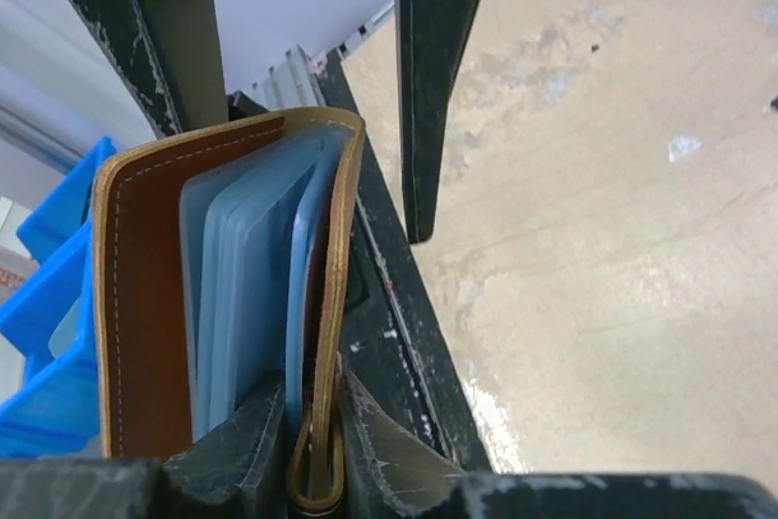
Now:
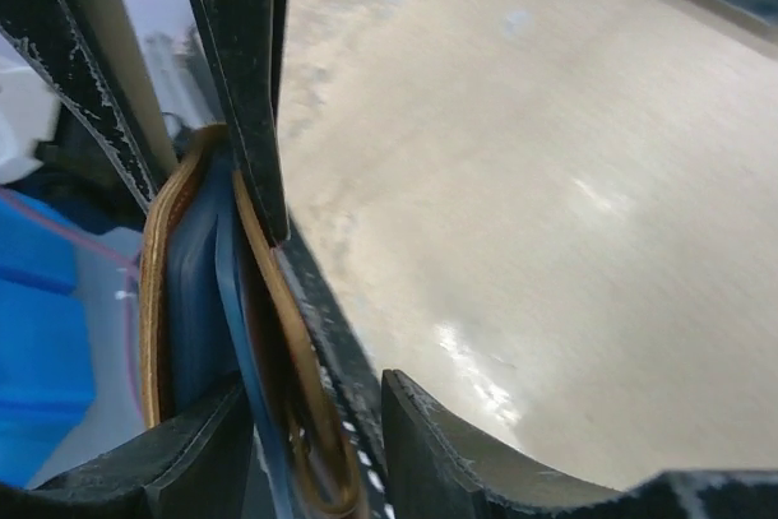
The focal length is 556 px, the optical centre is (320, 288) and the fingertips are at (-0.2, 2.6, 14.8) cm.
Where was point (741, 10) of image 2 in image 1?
out of view
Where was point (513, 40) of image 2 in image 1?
[677, 164]
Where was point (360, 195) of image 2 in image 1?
[490, 265]
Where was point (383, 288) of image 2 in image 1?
[500, 359]
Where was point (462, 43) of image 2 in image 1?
[623, 152]
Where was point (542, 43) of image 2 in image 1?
[708, 176]
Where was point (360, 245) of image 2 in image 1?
[482, 311]
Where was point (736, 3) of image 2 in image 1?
out of view
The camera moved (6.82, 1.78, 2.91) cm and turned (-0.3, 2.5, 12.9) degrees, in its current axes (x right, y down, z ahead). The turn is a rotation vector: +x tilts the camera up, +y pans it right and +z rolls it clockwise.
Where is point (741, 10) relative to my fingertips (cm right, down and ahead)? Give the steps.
In image 1: out of view, so can't triangulate
Estimated depth ≈ 21.2 cm
Right of the camera ≈ 16.3 cm
Down from the camera ≈ -10.8 cm
Offset = (right, down, depth) − fingertips = (16.3, -10.8, 21.2) − (-0.2, 2.6, 14.8) = (16.5, -13.4, 6.4) cm
Would the fingertips close on that exact spot? no
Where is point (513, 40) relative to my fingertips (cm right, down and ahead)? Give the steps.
In image 1: (677, 164)
Lens distortion: small
Without the rotation = (677, 164) rotated by (0.3, -2.5, -12.9) degrees = (609, 92)
Shift in x = 609 − 513 = 96 px
Pixels from centre = 609 − 320 = 289 px
Depth = (focal length × move right − pixels from centre × move ahead) ÷ shift = (556 × 6.82 − 289 × 2.91) ÷ 96 = (3791.92 − 840.99) ÷ 96 = 2950.93 ÷ 96 = 30.7 cm
Right of the camera ≈ 10.8 cm
Down from the camera ≈ -13.8 cm
Offset = (right, down, depth) − fingertips = (10.8, -13.8, 30.7) − (-0.2, 2.6, 14.8) = (11.0, -16.4, 15.9) cm
Would the fingertips close on that exact spot? no
